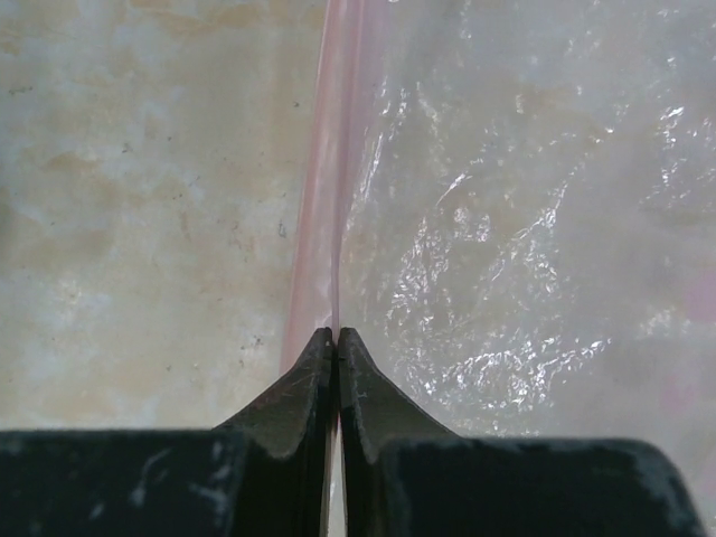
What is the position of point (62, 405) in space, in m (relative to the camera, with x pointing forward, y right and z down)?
(0.202, -0.126, 0.058)

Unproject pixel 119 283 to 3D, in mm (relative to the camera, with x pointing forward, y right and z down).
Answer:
(196, -98, 6)

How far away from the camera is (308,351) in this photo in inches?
4.77

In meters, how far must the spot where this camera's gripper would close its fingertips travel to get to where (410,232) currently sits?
0.068

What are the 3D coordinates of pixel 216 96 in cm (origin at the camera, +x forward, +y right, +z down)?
(18.8, -5.5, -6.7)

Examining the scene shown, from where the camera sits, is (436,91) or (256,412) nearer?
(256,412)

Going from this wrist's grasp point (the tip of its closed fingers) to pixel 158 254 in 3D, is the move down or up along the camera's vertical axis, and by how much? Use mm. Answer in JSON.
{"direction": "up", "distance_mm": 27}

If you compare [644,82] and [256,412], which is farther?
[644,82]

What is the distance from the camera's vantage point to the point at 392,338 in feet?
0.672

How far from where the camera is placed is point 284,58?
187 millimetres

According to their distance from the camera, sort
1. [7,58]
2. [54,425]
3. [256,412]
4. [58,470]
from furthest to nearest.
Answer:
[54,425] → [7,58] → [256,412] → [58,470]

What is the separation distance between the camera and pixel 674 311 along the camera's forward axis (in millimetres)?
209

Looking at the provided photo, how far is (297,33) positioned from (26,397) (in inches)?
7.39

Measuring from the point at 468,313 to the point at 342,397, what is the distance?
12.0 cm

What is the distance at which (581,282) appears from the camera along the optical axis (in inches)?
8.08

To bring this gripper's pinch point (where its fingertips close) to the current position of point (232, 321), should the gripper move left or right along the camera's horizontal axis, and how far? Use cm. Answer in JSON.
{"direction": "left", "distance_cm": 4.6}

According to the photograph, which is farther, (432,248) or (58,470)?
(432,248)

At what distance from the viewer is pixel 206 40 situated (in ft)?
0.605

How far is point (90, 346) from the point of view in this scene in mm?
199

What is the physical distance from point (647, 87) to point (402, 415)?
0.606ft

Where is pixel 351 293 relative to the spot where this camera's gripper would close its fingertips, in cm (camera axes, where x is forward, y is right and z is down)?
(5.3, 0.4, -1.1)

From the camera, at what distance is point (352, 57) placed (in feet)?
0.616

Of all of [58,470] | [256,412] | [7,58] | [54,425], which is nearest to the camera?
[58,470]

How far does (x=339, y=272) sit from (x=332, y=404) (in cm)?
10.2

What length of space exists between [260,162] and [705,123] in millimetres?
182

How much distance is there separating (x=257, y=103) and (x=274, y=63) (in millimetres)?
17

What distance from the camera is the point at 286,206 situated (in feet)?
0.639
